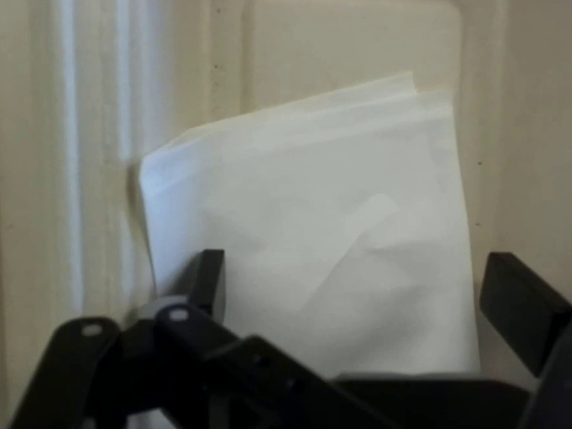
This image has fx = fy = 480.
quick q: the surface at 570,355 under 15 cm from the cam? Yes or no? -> yes
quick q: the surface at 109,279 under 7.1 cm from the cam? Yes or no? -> no
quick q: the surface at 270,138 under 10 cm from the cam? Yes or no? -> no
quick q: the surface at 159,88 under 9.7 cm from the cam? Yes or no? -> no
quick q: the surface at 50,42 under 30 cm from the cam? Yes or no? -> yes
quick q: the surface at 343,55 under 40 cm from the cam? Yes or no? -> yes
